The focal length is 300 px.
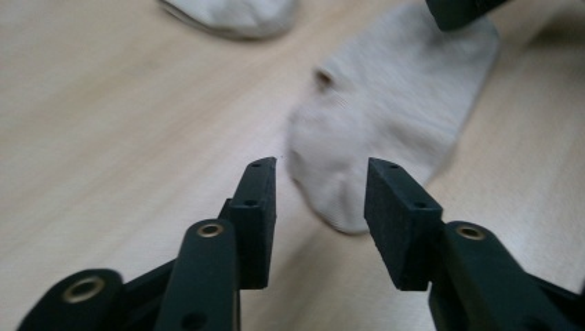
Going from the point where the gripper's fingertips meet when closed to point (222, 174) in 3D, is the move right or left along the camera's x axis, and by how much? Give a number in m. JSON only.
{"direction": "left", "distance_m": 0.044}

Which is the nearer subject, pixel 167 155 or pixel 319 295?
pixel 319 295

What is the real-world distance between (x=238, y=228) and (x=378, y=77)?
0.440 ft

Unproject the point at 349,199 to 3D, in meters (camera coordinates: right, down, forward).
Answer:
(0.025, 0.015, 0.133)

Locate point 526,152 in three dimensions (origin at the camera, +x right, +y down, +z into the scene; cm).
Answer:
(12.1, -0.7, 15.4)

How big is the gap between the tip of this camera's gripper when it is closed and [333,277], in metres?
0.04

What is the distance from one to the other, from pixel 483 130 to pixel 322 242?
109mm

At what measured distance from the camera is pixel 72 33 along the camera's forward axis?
20.1 centimetres

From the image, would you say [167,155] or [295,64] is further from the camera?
[295,64]

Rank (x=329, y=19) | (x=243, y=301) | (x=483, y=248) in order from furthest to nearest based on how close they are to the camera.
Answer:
(x=329, y=19)
(x=243, y=301)
(x=483, y=248)

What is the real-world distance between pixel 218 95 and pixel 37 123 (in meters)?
0.10

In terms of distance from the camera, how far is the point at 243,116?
16.6 centimetres

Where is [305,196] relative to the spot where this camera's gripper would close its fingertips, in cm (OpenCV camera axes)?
(-0.3, 0.7, 2.9)

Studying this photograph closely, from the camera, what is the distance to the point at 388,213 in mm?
83

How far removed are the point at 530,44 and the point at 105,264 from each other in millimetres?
275

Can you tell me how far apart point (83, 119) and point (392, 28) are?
19.2 centimetres

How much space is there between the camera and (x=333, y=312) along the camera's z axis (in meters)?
0.12

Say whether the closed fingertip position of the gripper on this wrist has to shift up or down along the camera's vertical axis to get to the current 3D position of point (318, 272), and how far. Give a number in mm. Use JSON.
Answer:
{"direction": "down", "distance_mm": 37}

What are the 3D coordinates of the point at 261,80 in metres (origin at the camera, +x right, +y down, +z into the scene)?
(-0.019, -0.051, 0.179)

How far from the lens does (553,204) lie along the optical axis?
14.0 cm

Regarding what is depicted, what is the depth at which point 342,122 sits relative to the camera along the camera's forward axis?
148 mm

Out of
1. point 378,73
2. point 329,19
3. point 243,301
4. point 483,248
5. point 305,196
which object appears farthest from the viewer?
point 329,19

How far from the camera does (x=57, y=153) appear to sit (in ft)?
0.50

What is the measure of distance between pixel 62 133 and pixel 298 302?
5.95 inches

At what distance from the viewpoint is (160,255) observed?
12.8cm

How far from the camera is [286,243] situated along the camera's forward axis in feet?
0.43
